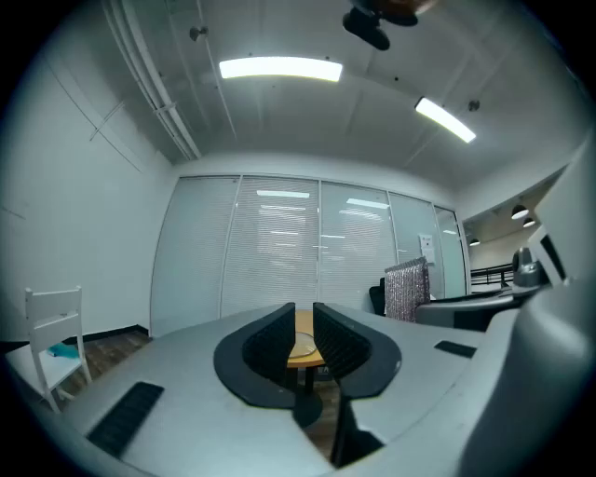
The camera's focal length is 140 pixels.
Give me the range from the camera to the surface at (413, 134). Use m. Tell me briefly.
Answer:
Somewhere near 1.76 m.
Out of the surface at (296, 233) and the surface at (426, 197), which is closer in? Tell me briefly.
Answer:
The surface at (296, 233) sits closer.
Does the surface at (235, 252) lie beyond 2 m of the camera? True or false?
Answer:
False.
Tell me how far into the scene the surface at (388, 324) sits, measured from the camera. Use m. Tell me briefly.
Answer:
Somewhere near 0.06 m.
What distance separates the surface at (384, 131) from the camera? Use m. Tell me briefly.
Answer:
Looks like 1.88 m.
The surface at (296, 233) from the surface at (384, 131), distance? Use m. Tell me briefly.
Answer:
~2.36 m
